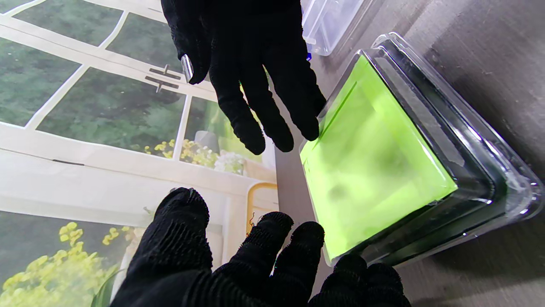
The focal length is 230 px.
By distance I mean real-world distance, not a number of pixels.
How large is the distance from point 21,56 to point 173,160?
0.34m

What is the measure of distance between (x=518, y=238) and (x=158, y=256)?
0.17 meters

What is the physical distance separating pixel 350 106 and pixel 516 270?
0.12 meters

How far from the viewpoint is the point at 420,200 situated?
0.373ft

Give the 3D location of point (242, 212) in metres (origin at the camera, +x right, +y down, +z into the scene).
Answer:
(-0.042, 0.086, 0.408)

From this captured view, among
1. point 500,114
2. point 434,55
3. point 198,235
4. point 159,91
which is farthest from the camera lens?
point 159,91

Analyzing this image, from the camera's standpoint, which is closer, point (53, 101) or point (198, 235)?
point (198, 235)

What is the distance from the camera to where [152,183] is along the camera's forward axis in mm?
364

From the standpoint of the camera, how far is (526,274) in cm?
11.3

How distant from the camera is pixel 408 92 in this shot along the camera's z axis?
0.13m

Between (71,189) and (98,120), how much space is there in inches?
5.41

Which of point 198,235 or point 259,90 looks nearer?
point 198,235

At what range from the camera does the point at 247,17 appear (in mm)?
177

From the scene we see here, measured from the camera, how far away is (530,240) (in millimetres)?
114

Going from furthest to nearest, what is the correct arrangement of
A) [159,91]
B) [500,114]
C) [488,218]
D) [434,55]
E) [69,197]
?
[159,91]
[69,197]
[434,55]
[500,114]
[488,218]

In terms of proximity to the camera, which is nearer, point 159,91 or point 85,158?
point 85,158

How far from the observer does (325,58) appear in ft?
1.11

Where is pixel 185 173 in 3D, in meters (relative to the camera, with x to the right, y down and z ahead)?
(-0.140, 0.018, 0.405)

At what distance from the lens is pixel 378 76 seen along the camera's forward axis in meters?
0.14

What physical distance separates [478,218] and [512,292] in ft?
0.15

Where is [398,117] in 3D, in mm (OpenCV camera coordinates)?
(68, -23, 119)

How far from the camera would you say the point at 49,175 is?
0.31 meters

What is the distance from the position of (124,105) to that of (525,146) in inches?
20.55
